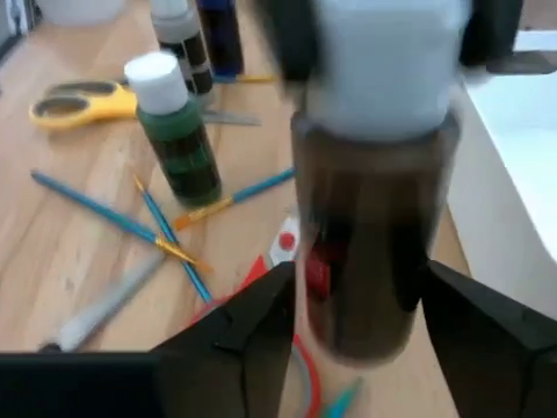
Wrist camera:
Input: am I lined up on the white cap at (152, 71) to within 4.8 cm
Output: nope
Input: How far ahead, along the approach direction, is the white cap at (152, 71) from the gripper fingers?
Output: I'd say 3.9 in.
